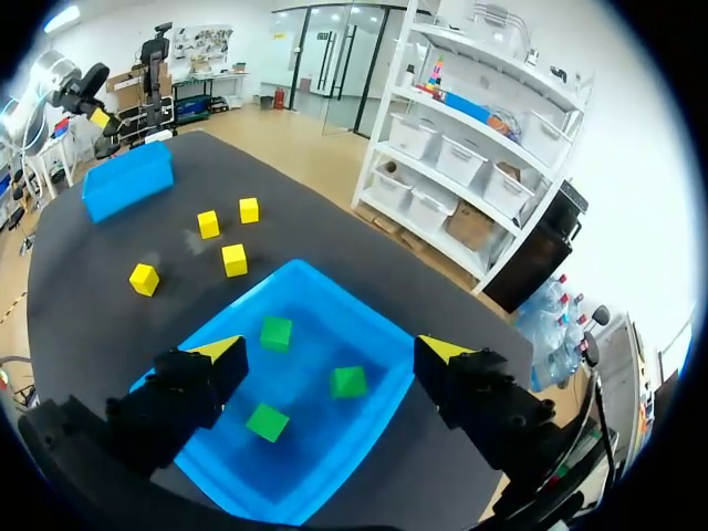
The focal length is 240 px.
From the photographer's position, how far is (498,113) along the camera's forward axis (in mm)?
927

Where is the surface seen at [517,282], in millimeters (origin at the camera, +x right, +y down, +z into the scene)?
(1181, 160, 1236)

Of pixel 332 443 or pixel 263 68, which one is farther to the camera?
pixel 263 68

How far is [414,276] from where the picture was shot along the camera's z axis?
37.7 centimetres

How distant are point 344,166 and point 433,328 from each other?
84.89 inches

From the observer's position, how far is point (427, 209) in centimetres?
140.6

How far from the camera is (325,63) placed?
2.523 meters

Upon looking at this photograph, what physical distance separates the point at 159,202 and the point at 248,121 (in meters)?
3.184

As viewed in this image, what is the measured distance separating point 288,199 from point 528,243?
1.402 meters

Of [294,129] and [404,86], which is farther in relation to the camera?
[294,129]

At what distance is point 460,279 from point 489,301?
10.95 inches

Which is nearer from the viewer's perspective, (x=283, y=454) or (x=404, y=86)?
(x=283, y=454)

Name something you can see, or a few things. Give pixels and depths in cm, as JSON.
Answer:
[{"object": "green cubes", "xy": [274, 333], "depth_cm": 22.9}, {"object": "bin", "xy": [239, 303], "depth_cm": 20.1}]

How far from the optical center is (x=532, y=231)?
103.5 centimetres

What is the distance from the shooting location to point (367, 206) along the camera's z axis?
5.716ft

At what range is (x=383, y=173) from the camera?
4.804ft

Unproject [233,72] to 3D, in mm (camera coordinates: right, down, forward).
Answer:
(-1769, -3098, 2649)

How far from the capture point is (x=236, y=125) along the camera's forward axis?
2.570 meters
